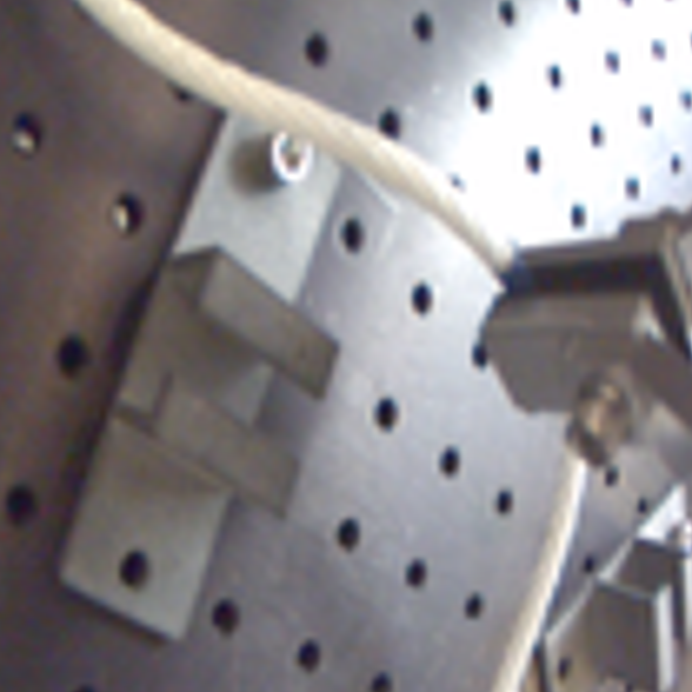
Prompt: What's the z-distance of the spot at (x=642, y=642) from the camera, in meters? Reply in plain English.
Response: In camera coordinates, the spot at (x=642, y=642) has a depth of 0.211 meters.

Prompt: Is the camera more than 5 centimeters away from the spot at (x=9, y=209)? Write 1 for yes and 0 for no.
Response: 1

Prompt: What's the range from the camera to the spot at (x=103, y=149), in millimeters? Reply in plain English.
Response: The distance from the camera to the spot at (x=103, y=149) is 132 millimeters.

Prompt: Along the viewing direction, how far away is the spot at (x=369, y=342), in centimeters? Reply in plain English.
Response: The estimated depth of the spot at (x=369, y=342) from the camera is 17.0 centimeters.

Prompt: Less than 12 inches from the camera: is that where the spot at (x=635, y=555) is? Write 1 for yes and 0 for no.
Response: 1

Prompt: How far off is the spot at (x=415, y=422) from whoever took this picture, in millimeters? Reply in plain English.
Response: The camera sees the spot at (x=415, y=422) at a depth of 179 millimeters.

